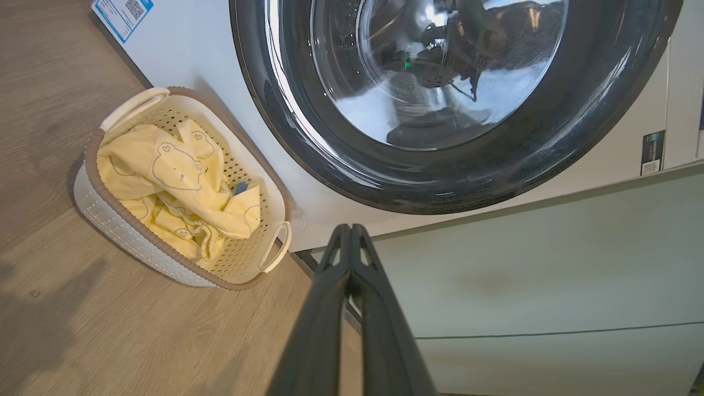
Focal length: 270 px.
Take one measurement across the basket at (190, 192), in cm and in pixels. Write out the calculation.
Actual size ~ 26.7 cm
Endpoints: (135, 257), (242, 132)
Size in pixels = sqrt((242 - 135)**2 + (257 - 132)**2) = 165 px
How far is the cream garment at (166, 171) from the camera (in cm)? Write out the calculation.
Actual size ~ 21.6 cm
Endpoints: (127, 132), (232, 237)
Size in pixels = sqrt((232 - 127)**2 + (237 - 132)**2) = 148 px
Depth = focal length * actual size / size in pixels = 270 * 21.6 / 148 = 39.4 cm
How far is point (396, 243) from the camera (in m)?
0.59
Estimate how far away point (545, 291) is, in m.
0.58
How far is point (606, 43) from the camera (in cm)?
27.6
